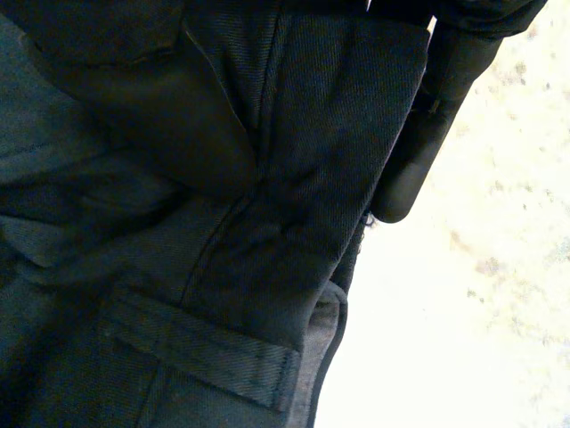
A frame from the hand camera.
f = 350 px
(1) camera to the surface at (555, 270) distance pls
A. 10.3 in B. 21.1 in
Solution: B.
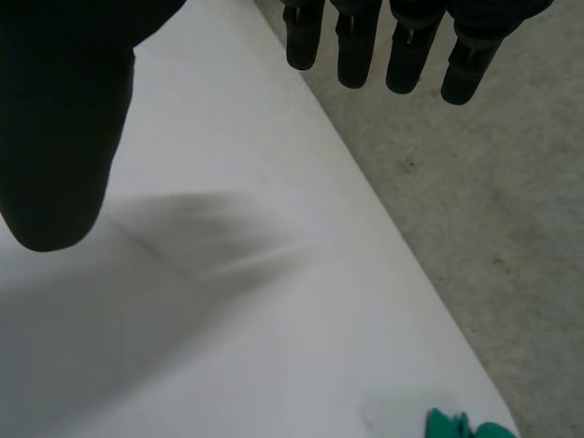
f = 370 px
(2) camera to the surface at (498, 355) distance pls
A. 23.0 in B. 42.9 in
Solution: A.
